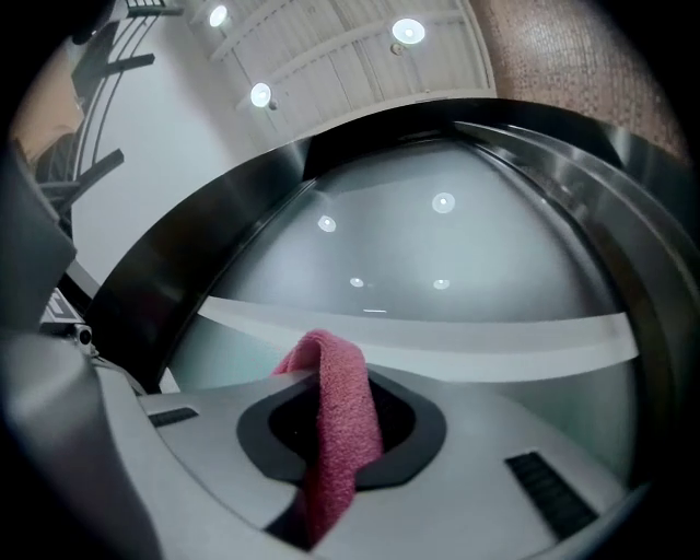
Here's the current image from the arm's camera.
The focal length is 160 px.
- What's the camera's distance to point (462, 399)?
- Approx. 4 inches
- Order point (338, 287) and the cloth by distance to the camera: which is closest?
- The cloth
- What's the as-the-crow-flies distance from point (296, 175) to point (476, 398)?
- Approx. 38 inches
